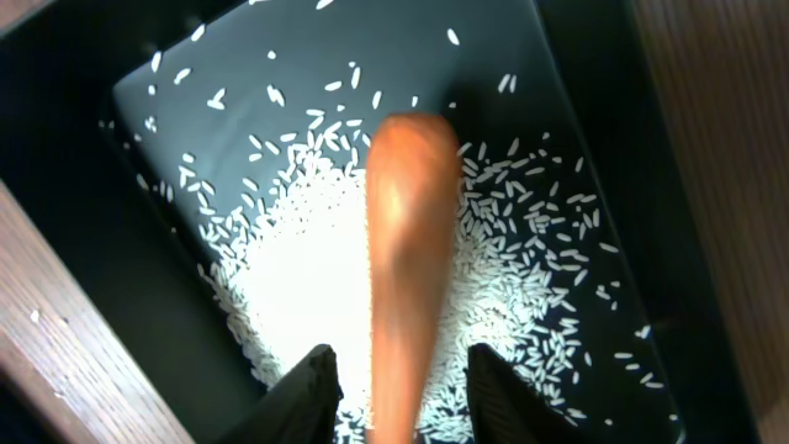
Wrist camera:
pre-approach end effector alignment for the black tray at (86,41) ... left: 104 millimetres / up: 68 millimetres
the black tray ahead of fingertips along the approach axis ... 75 millimetres
